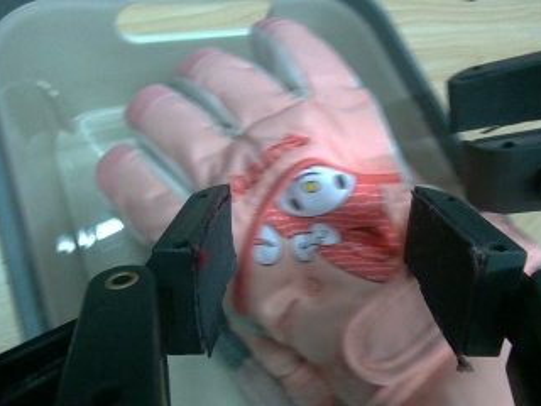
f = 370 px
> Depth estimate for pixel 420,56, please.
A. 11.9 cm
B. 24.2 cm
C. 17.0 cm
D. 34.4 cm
D. 34.4 cm
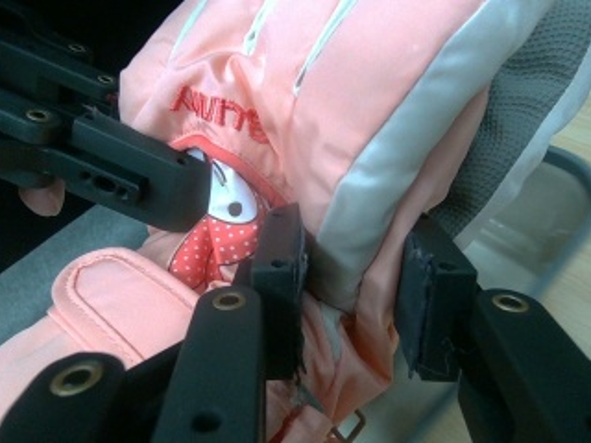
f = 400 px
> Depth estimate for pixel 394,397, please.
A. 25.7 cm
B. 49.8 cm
A. 25.7 cm
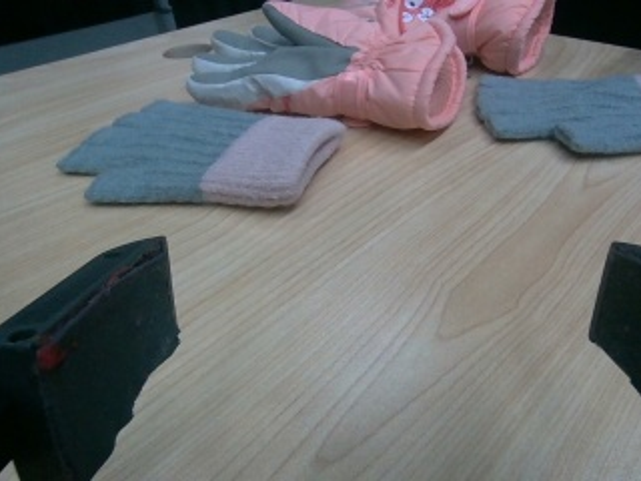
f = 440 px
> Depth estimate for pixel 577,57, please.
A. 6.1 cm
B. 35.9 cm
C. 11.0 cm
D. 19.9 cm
B. 35.9 cm
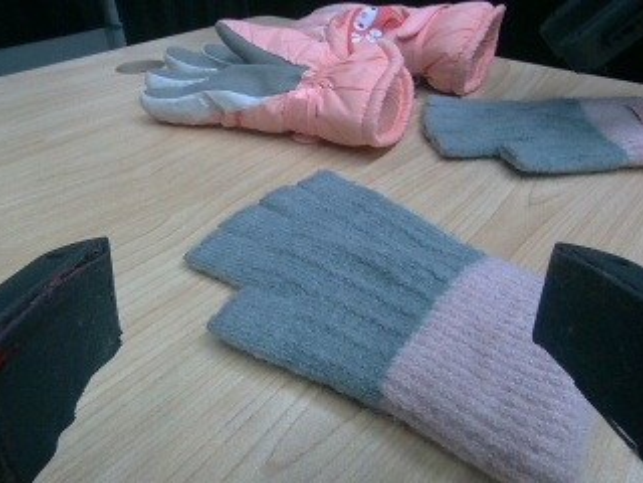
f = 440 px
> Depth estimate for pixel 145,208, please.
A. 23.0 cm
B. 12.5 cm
A. 23.0 cm
